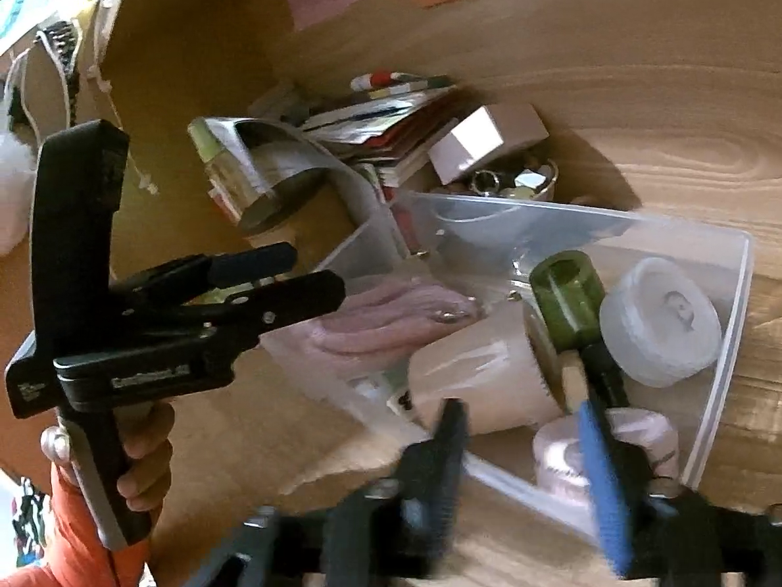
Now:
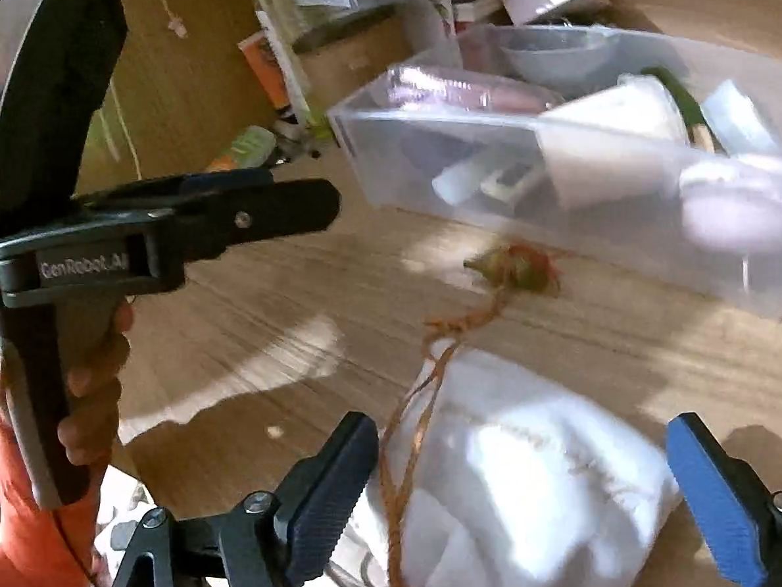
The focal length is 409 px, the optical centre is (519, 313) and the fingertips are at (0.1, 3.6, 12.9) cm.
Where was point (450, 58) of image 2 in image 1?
[385, 226]
